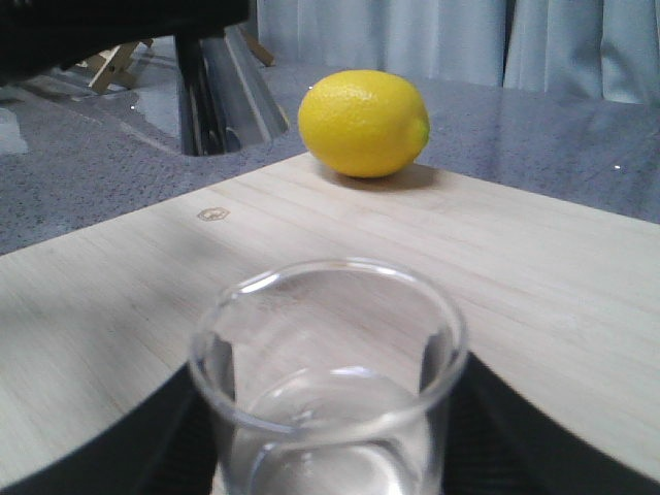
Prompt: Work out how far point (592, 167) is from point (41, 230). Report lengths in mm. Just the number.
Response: 378

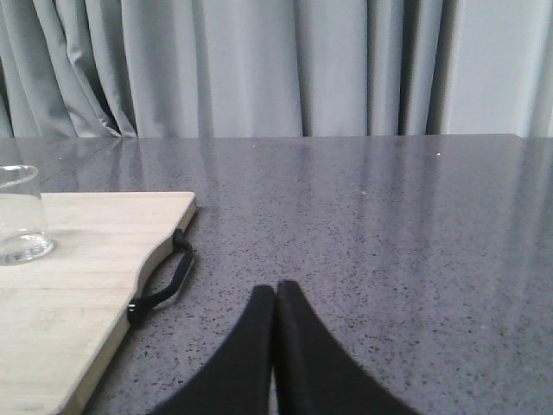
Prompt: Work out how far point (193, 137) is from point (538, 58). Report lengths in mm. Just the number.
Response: 567

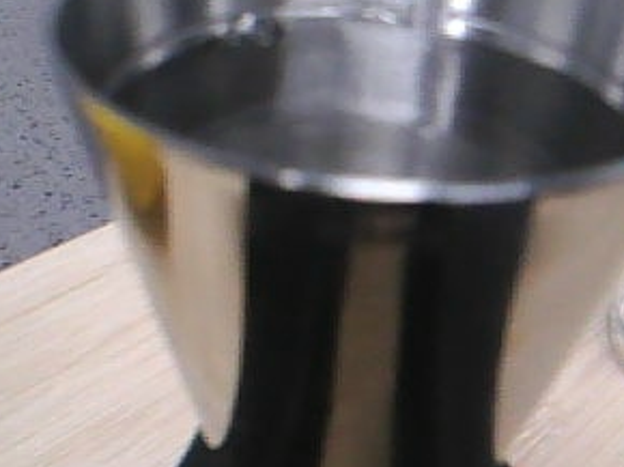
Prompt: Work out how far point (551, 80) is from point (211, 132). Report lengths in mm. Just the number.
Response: 29

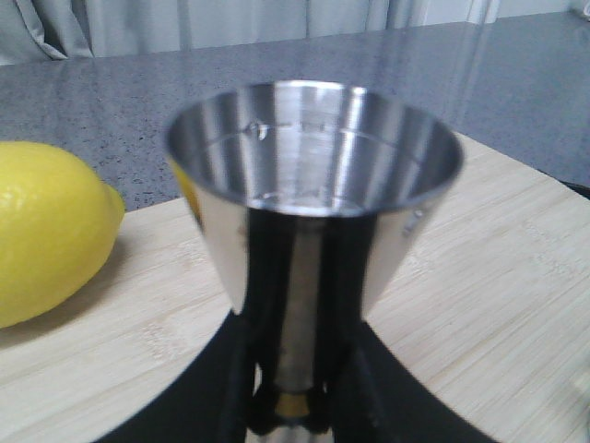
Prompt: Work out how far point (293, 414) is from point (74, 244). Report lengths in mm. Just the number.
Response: 109

